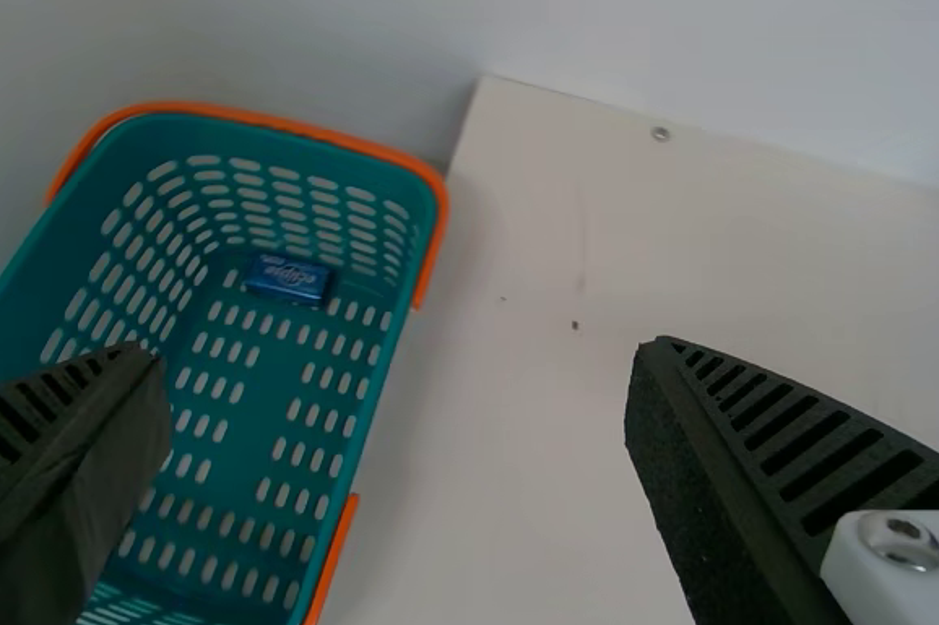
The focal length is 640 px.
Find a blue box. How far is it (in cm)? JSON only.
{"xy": [289, 280], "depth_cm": 62.6}
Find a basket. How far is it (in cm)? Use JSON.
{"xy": [30, 314], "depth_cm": 42.3}
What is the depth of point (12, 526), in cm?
7.0
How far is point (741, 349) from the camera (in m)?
0.483
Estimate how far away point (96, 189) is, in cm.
46.5
